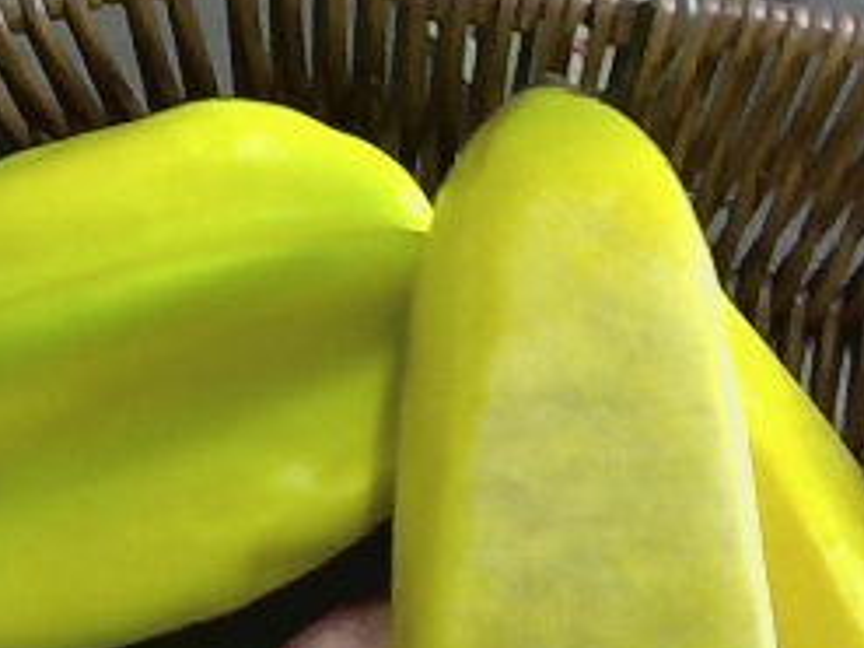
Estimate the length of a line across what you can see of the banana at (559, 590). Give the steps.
Actual span ≈ 3.8 cm
Opposite edges: (393, 590), (764, 590)
Span in the image = 764 - 393 = 371 px
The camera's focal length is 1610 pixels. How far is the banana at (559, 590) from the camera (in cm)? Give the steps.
Depth = focal length · actual span / span in the image = 1610 · 3.8 / 371 = 16.5 cm
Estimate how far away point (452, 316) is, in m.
0.183
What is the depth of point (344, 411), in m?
0.206
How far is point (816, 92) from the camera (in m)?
0.237
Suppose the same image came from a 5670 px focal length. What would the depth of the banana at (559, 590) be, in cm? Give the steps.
Depth = focal length · actual span / span in the image = 5670 · 3.8 / 371 = 58.1 cm
